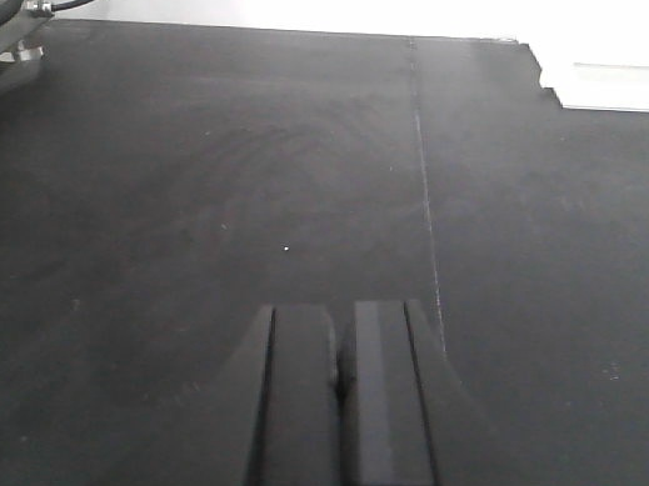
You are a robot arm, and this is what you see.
1. Please determine how far apart point [158, 16] and point [139, 143] are. Give it in centimetres. No need to be exact.
34 cm
2. Point [615, 69] further away than point [594, 380]?
Yes
3. Is it the case that point [158, 16] is closer to the camera than point [470, 120]?
No
4. Is point [139, 143] nearer than 70 cm to the camera or not?
Yes
5. What's the camera's distance to point [587, 440], in centimetres? No need to be exact.
28 cm
